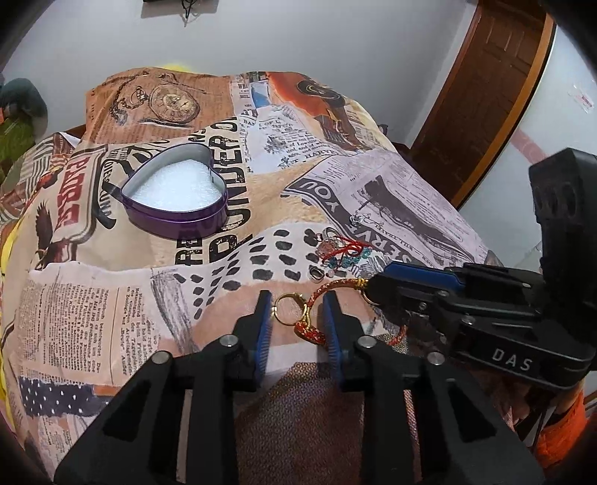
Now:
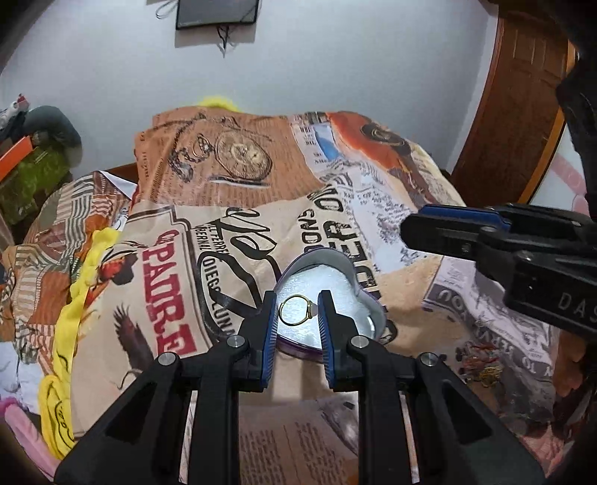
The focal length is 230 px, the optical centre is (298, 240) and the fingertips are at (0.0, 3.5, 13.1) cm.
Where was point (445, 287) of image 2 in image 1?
[313, 180]
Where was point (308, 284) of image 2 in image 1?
[171, 172]
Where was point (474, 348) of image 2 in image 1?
[340, 239]
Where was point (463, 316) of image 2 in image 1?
[330, 206]
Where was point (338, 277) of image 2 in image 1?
[200, 168]
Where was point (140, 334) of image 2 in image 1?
[49, 219]
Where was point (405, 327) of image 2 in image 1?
[258, 212]
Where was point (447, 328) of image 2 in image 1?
[297, 208]
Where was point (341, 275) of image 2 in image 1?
[204, 166]
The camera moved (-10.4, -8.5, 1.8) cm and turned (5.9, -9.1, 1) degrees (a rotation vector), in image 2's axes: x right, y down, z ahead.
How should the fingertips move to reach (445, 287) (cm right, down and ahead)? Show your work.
Match in image 1: (313, 180)
Lens distortion: too large to triangulate
Depth by eye: about 19.8 cm
Right of the camera: about 15.1 cm
Down from the camera: about 4.9 cm
Offset = (right, down, depth) - fingertips = (15.1, 4.9, 19.8) - (0.0, 3.5, 13.1) = (15.1, 1.4, 6.7) cm
If I closed now, would that point be between the fingertips? no
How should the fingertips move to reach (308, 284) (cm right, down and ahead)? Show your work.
Match in image 1: (171, 172)
Lens distortion: too large to triangulate
Depth by eye: about 20.2 cm
Right of the camera = (x - centre x) * depth / focal length = (308 - 298) * 20.2 / 230 = 0.9 cm
Down from the camera = (y - centre y) * depth / focal length = (284 - 240) * 20.2 / 230 = 3.9 cm
Offset = (right, down, depth) - fingertips = (0.9, 3.9, 20.2) - (0.0, 3.5, 13.1) = (0.9, 0.4, 7.1) cm
If I closed now, would that point be between the fingertips? no
